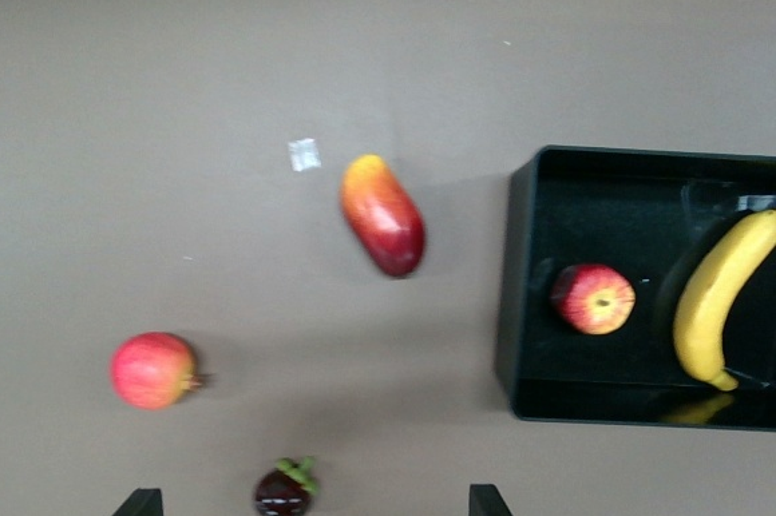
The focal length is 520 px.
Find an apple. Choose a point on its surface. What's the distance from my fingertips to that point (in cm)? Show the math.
Where the fingertips would meet: pixel (319, 498), depth ≈ 16.4 cm
Apple: pixel (593, 297), depth ≈ 48.1 cm
Forward = object depth − fingertip depth = 48.1 − 16.4 = 31.7 cm
Right of the fingertips ≈ 23.5 cm
Down from the fingertips ≈ -6.7 cm
Straight-line distance = √(forward² + right² + down²) = √(31.7² + 23.5² + (-6.7)²) = 40.0 cm
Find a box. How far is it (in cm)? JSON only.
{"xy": [644, 213], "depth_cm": 53.1}
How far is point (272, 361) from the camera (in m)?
0.56
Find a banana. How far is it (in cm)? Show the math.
Pixel: (736, 257)
Edge pixels: (698, 378), (741, 219)
Apparent size = √((741 − 698)² + (378 − 219)²) = 165 px
Actual size ≈ 16.5 cm
Distance from the camera = focal length × actual size ÷ apparent size = 520 × 16.5 ÷ 165 = 52.0 cm
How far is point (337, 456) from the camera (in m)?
0.58
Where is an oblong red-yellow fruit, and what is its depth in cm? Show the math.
Pixel: (384, 219)
Edge pixels: (350, 165), (416, 267)
Apparent size = √((416 − 350)² + (267 − 165)²) = 121 px
Actual size ≈ 11.6 cm
Distance from the camera = focal length × actual size ÷ apparent size = 520 × 11.6 ÷ 121 = 49.9 cm
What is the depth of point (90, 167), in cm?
53.0
